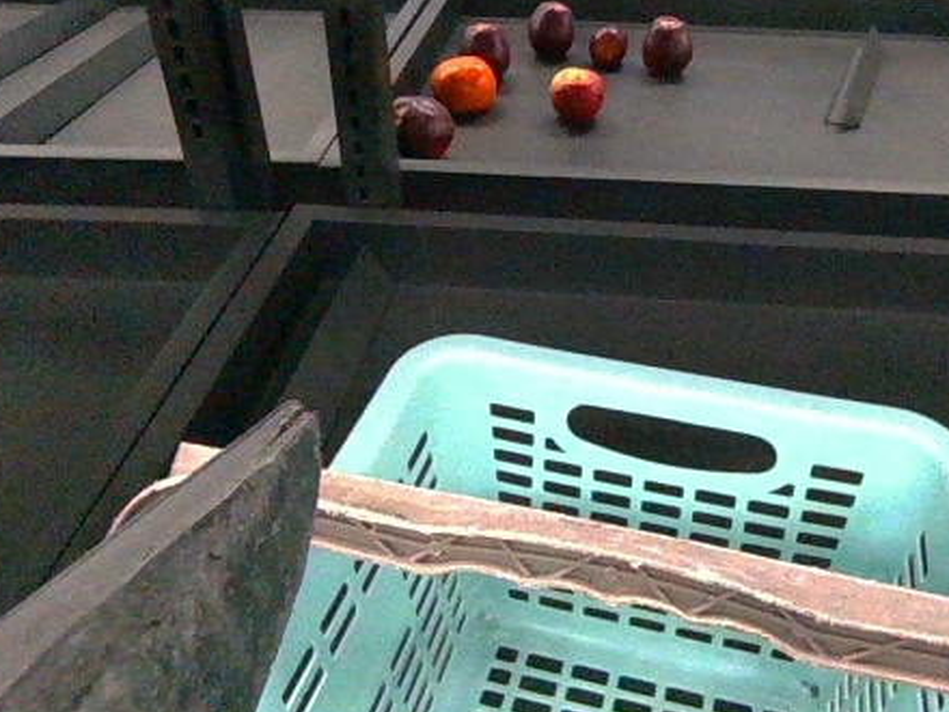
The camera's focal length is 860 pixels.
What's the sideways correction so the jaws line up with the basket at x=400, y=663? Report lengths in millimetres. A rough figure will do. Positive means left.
103

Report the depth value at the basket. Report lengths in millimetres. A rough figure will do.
430

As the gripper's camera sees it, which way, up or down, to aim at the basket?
down

